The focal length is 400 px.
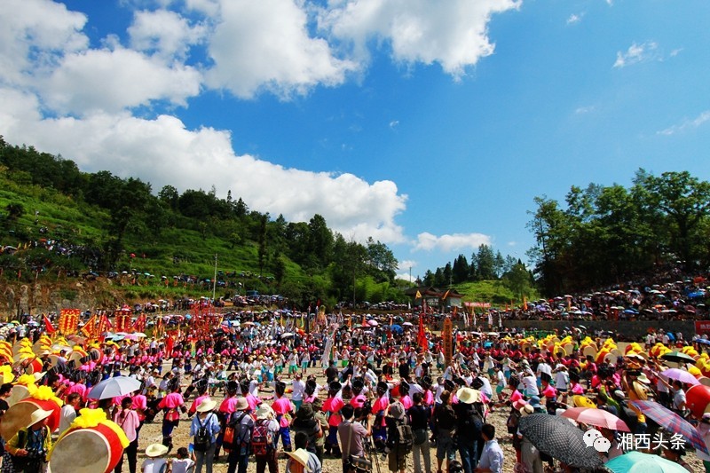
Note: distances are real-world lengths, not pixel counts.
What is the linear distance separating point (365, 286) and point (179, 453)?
58.8m

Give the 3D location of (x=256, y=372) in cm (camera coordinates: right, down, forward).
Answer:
(-382, 529, 1558)

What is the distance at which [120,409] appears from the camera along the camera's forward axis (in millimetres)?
7461

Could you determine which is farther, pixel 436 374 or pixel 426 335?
pixel 426 335

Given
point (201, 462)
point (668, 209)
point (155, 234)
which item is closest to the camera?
point (201, 462)

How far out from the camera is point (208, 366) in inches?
631

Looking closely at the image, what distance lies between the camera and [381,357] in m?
19.8

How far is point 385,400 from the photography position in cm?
778

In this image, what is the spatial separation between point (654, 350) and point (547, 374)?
4798 millimetres

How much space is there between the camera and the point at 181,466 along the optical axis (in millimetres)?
5363

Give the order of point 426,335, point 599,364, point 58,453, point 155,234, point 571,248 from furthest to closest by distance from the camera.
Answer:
point 155,234, point 571,248, point 426,335, point 599,364, point 58,453

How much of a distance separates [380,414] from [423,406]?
0.86m

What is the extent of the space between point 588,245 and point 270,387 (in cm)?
4252

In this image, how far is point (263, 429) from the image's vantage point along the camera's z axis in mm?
6098

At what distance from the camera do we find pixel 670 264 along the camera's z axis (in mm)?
42938

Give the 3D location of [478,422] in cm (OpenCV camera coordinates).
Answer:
(202, 304, 653)

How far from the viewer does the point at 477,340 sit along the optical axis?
24.1 meters

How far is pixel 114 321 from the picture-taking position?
25531mm

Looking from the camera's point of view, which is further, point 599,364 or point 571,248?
point 571,248

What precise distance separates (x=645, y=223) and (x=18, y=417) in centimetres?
5317

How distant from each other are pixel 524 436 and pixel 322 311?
29.9 m

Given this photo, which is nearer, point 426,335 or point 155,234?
point 426,335

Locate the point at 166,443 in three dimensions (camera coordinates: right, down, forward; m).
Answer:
(-2.81, 3.08, 5.95)
